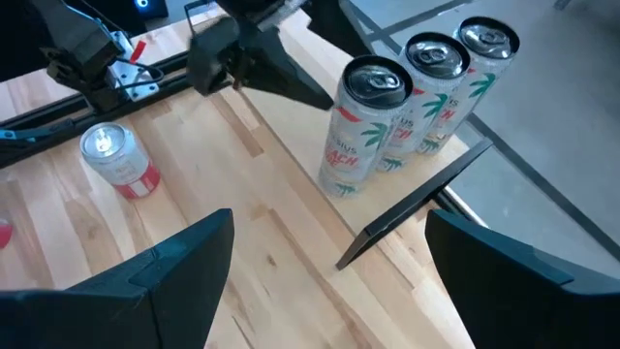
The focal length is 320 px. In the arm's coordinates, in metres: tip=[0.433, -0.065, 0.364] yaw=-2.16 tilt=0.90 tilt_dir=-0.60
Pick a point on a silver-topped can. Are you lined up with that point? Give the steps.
Silver-topped can: pixel (487, 37)
Spot straight below the gripper: (311, 326)
Offset right in the picture: about 0.147 m
Offset up in the picture: about 0.204 m
Picture right, in the arm's axes = (cos(yaw), sin(yaw)) = (cos(-2.16), sin(-2.16)) = (-0.556, -0.831)
Picture up, in the arm's axes = (-sin(yaw), cos(yaw)) = (0.831, -0.556)
Move = offset right * picture right + offset up * picture up = 0.147 * (-0.556, -0.831) + 0.204 * (0.831, -0.556) = (0.088, -0.236) m
Target = tip + move = (0.433, -0.065) + (0.088, -0.236) = (0.521, -0.301) m
Length of the move = sqrt(0.088^2 + (-0.236)^2) = 0.252 m
Lined up (within 0.02 m)? 0.252 >= 0.02, so no
